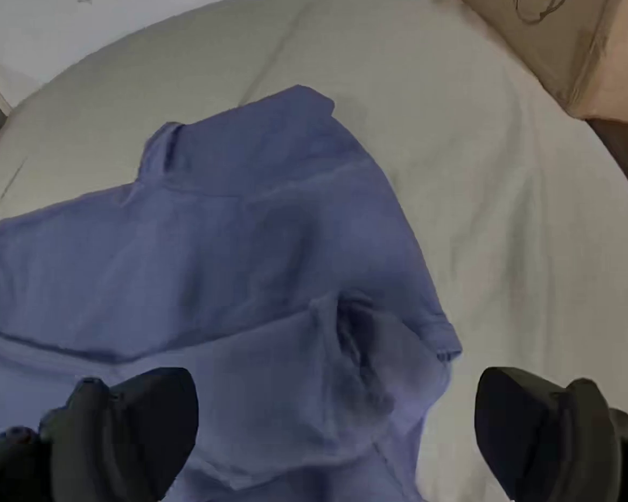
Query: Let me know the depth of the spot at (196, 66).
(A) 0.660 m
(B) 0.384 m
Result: (B) 0.384 m
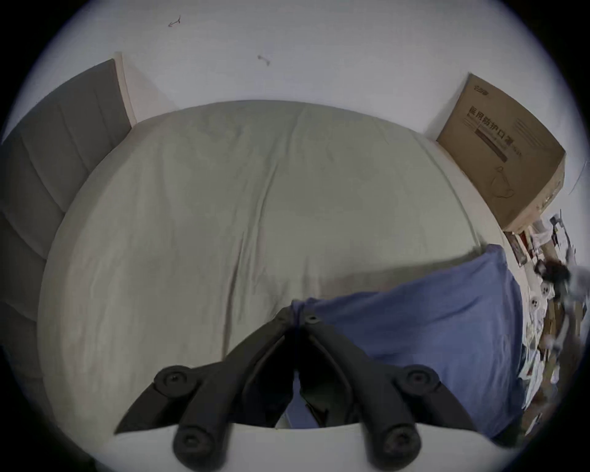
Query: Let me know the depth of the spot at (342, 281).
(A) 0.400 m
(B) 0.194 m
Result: (B) 0.194 m
